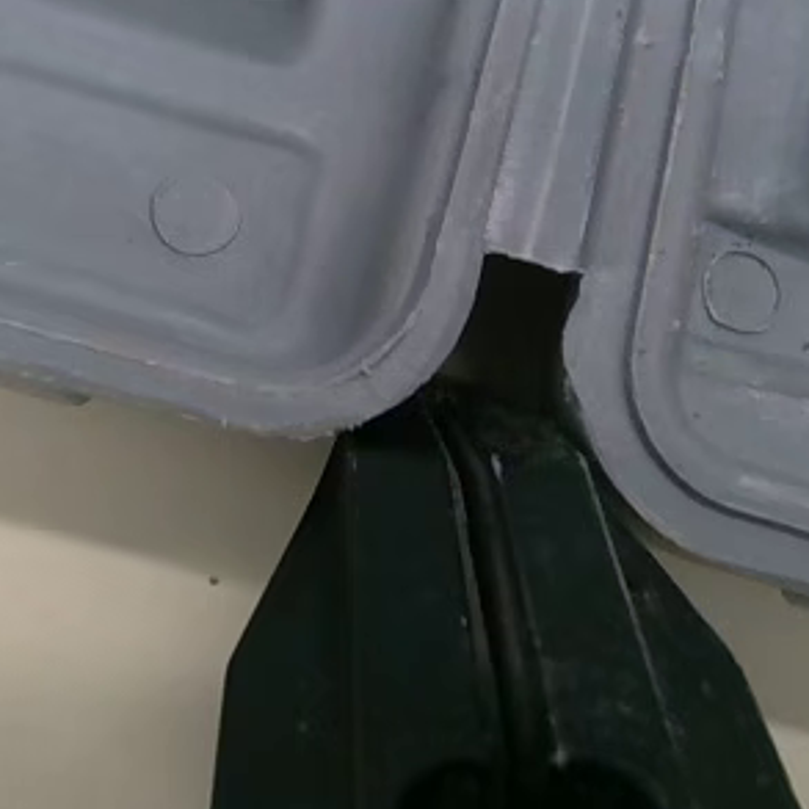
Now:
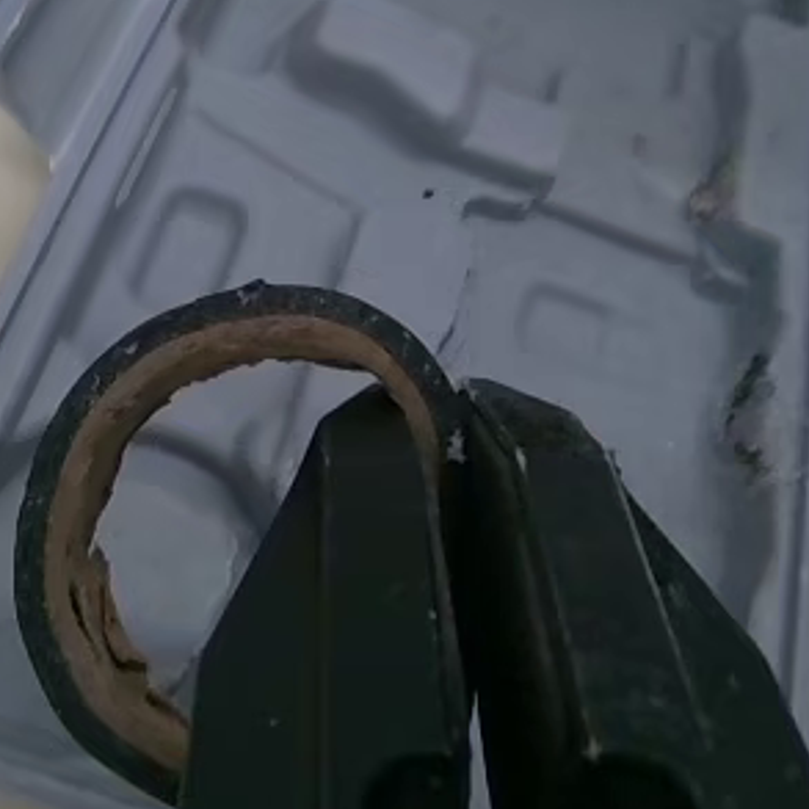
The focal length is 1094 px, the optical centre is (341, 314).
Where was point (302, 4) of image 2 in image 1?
out of view
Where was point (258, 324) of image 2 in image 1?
moved
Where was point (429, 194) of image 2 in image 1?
out of view
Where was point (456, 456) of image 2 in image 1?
on the gripper
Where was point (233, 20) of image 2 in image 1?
out of view
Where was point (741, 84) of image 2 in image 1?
out of view
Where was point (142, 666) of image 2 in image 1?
on the gripper
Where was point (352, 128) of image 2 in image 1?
out of view
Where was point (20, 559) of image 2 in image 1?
on the gripper
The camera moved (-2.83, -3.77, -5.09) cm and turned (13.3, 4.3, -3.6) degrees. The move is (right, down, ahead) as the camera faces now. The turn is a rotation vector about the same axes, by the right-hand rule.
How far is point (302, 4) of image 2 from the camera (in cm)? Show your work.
Match in image 1: out of view, so can't triangulate
Estimated depth ≈ 20.3 cm
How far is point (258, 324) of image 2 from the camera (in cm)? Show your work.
Match in image 1: it moved, so can't triangulate
Estimated depth ≈ 9.0 cm
